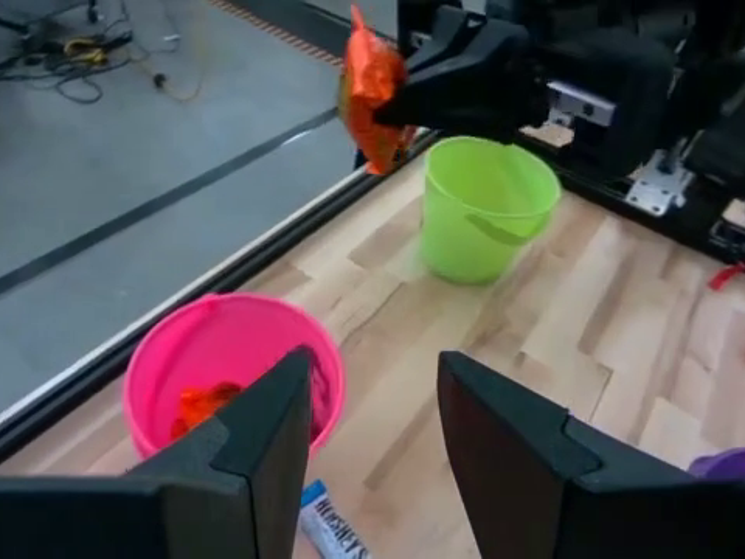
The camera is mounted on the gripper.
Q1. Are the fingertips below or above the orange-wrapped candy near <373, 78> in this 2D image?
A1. In the 2D image, the fingertips are below the orange-wrapped candy near <373, 78>.

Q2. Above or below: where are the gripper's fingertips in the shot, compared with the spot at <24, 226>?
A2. In the shot, the gripper's fingertips are below the spot at <24, 226>.

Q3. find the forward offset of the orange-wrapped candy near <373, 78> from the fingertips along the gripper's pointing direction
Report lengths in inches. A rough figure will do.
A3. About 6 inches along the axis.

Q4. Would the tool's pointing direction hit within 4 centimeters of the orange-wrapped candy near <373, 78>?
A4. No.

